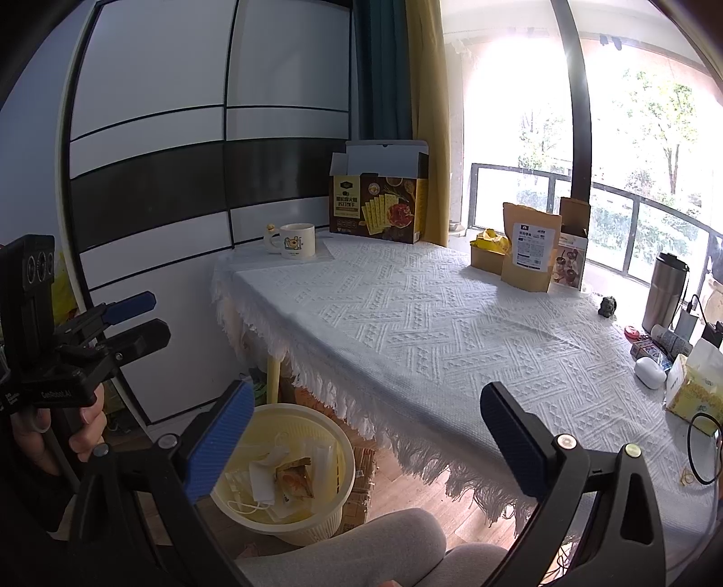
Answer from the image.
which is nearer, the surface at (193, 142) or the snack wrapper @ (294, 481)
The snack wrapper @ (294, 481).
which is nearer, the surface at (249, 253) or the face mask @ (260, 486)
The face mask @ (260, 486).
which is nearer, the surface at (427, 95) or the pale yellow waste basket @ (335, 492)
The pale yellow waste basket @ (335, 492).
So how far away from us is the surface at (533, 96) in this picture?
Around 150.2cm.
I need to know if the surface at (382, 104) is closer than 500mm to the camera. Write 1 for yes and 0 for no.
0
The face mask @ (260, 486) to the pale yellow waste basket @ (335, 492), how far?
Around 12.3cm.
